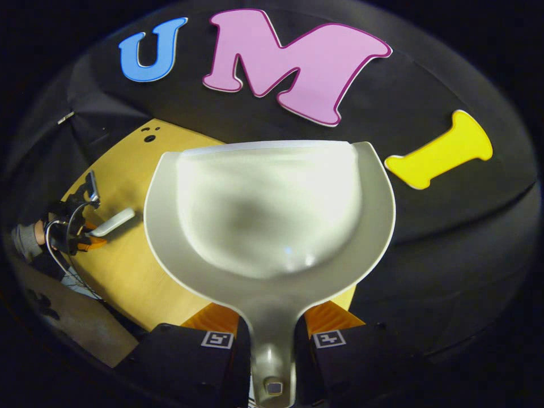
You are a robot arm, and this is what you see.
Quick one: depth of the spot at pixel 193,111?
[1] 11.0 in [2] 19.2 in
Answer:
2
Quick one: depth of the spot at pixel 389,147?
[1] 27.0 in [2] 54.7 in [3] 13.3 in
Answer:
3
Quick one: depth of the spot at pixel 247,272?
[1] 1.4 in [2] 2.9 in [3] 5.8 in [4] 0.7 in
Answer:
3
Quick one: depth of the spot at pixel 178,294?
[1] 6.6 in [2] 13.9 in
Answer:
2
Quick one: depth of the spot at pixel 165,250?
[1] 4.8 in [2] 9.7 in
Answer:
1
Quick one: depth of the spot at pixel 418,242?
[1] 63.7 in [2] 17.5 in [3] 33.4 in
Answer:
2
